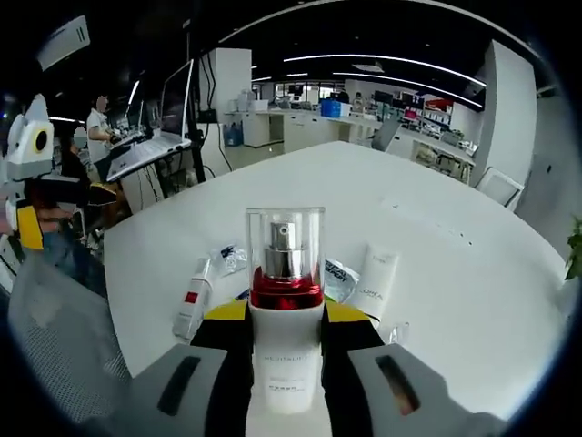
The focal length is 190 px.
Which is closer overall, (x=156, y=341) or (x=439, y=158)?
(x=156, y=341)

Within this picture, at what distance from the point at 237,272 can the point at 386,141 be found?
190.0cm

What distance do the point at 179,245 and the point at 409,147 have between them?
230.2cm

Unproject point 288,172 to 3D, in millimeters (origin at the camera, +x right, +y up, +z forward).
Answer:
(-1, 142, 587)

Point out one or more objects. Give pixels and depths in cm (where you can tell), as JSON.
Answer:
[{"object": "white pump bottle", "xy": [286, 355], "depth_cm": 8.3}, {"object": "white table", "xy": [436, 228], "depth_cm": 35.2}, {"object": "red label", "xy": [191, 297], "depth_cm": 19.7}, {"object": "mesh chair", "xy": [55, 337]}, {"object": "laptop", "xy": [150, 155], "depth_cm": 39.9}, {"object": "dark sachet", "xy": [338, 278], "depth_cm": 25.7}]

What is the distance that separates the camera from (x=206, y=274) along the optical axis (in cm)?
23.4

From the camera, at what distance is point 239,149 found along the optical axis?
3479 mm

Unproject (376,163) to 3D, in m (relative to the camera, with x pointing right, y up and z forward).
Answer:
(0.361, 0.225, 0.709)

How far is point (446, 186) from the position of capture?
571mm

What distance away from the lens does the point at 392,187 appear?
52.0 centimetres

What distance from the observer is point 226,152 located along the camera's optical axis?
10.842 ft

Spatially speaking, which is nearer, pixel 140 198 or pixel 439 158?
pixel 140 198

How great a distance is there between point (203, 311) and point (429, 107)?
254.02 inches

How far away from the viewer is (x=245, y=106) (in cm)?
325.6

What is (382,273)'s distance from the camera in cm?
24.0

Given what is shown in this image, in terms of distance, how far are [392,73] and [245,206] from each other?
636.0 cm

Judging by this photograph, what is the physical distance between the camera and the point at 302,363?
0.08 meters

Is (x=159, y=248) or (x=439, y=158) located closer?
(x=159, y=248)
